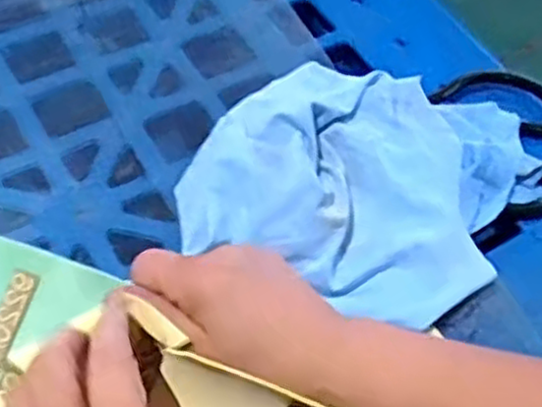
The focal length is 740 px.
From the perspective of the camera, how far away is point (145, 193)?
1.544 feet

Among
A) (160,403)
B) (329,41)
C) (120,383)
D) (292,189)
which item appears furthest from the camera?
(329,41)

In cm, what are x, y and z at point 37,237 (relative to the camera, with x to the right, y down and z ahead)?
(-14.1, 2.1, 44.6)

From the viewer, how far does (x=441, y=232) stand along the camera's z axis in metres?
0.445

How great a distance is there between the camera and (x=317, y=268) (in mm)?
421

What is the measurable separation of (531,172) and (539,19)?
1.990 ft

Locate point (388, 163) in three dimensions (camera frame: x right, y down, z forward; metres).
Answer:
(0.072, -0.024, 0.459)

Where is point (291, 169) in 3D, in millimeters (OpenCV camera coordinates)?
(12, -20, 433)

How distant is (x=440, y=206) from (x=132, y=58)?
24.2 centimetres

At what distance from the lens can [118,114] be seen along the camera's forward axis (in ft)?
1.652

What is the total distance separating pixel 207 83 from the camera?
52.5cm

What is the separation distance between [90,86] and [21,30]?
73 millimetres

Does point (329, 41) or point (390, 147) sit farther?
point (329, 41)

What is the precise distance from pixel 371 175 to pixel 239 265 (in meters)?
0.130

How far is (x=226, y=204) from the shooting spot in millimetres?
426

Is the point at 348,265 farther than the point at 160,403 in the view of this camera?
Yes

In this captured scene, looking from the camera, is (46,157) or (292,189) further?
(46,157)

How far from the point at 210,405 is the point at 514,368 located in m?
0.143

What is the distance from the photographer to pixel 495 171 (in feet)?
1.563

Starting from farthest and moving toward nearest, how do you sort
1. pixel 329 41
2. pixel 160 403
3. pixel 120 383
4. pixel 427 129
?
pixel 329 41 → pixel 427 129 → pixel 160 403 → pixel 120 383

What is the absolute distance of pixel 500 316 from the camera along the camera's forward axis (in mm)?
436

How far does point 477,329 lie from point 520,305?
0.033 metres

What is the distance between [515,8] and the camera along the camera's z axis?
1056 millimetres
